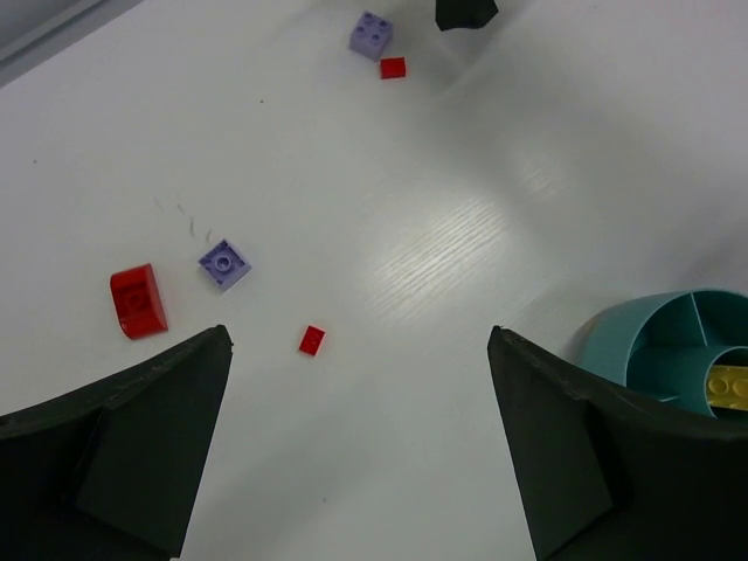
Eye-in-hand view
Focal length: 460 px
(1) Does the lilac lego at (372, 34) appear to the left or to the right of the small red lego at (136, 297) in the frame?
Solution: right
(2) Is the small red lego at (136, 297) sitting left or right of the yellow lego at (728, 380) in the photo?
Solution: left
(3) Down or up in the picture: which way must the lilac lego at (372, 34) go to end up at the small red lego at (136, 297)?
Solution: down
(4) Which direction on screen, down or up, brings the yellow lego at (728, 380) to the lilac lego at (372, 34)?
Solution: up
